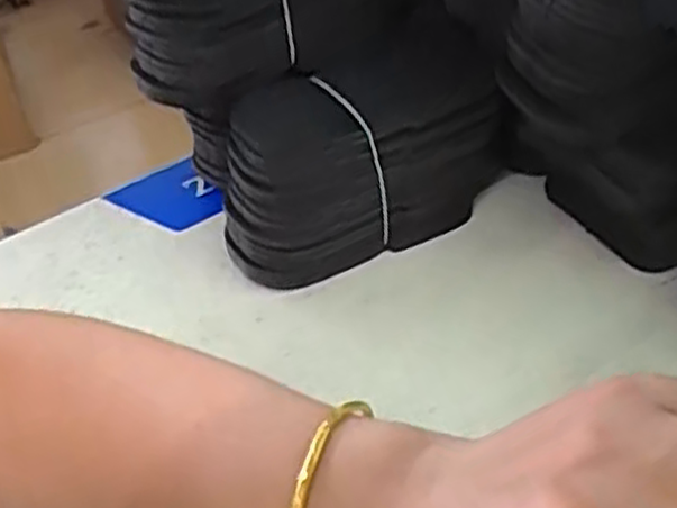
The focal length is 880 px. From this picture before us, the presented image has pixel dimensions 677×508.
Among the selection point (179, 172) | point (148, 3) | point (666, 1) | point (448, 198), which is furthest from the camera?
point (179, 172)

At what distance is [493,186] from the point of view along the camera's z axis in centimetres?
58.4

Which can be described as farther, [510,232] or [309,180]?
[510,232]

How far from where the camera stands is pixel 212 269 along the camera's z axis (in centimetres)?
54.2

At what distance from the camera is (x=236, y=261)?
532 mm

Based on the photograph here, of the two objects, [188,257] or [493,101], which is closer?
[493,101]

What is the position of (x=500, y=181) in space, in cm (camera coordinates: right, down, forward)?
(10.8, -4.8, 58.6)

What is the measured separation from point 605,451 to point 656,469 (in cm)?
1.0

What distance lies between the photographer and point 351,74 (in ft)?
1.813

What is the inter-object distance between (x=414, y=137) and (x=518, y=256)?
9.8cm

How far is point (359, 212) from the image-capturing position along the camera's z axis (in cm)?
50.8

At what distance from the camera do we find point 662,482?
6.21 inches

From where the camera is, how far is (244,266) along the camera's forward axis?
0.528 m

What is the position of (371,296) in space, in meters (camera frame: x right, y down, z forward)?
(0.019, 0.025, 0.509)

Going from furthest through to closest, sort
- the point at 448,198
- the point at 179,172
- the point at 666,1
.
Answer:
1. the point at 179,172
2. the point at 448,198
3. the point at 666,1

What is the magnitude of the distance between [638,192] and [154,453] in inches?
11.96

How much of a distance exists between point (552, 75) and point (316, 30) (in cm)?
16.4

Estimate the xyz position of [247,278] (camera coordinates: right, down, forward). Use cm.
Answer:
(-5.5, 1.5, 53.2)

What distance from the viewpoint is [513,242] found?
0.544m

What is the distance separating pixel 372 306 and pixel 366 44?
0.544 feet

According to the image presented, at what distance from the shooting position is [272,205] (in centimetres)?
48.9

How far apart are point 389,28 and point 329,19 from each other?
0.140ft

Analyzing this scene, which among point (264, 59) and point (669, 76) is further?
point (264, 59)
